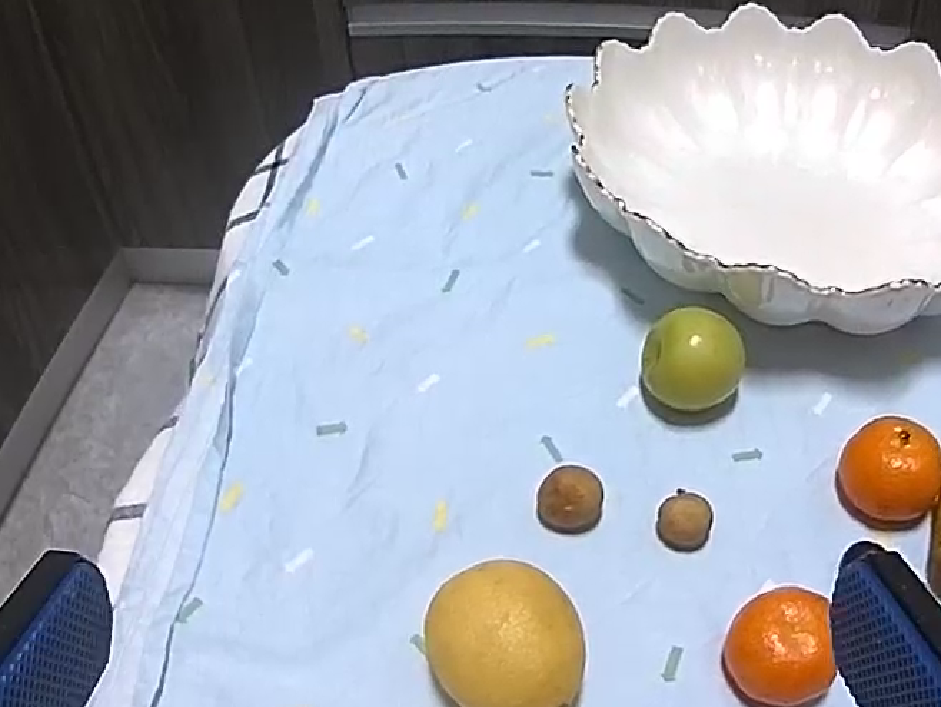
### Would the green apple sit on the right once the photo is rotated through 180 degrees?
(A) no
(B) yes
A

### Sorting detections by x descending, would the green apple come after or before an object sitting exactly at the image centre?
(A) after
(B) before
B

